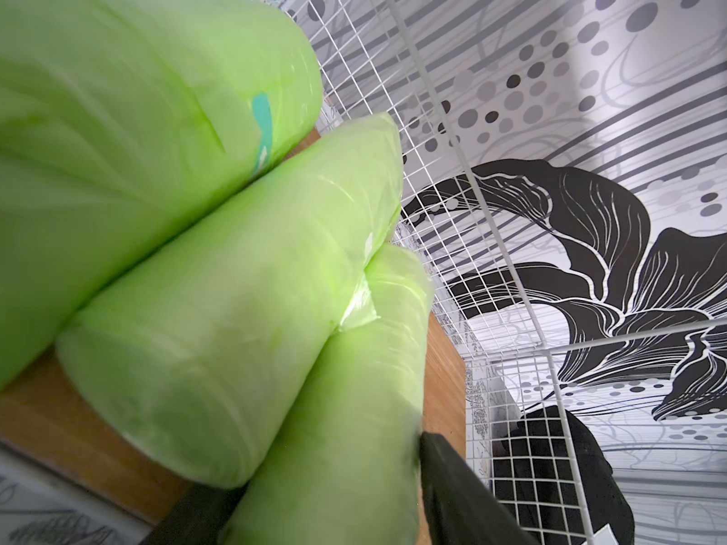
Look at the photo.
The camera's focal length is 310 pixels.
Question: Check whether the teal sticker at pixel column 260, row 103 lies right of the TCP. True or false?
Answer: false

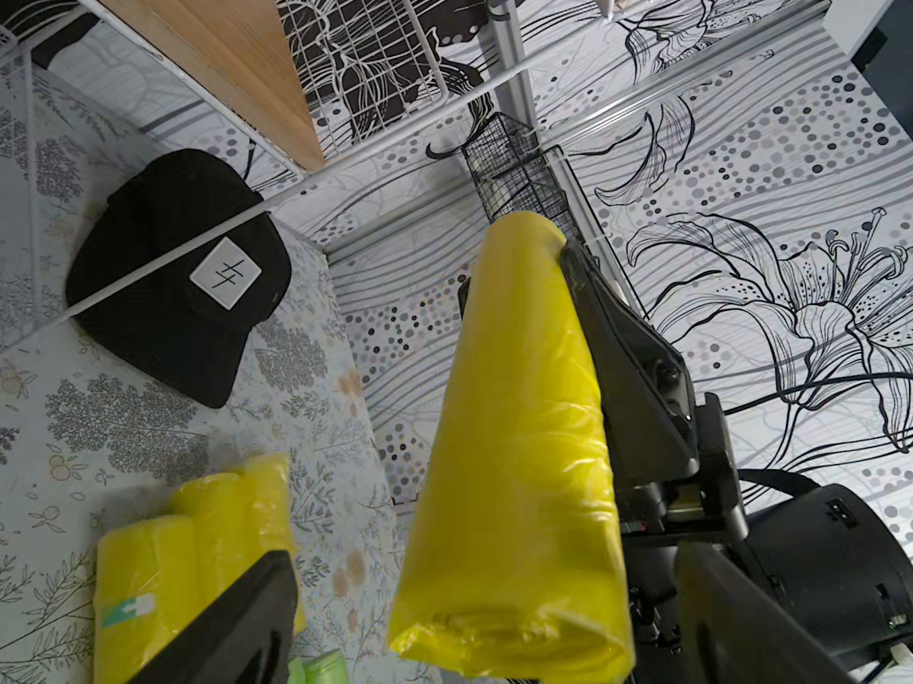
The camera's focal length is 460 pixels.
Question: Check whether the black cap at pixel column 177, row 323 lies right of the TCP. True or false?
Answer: false

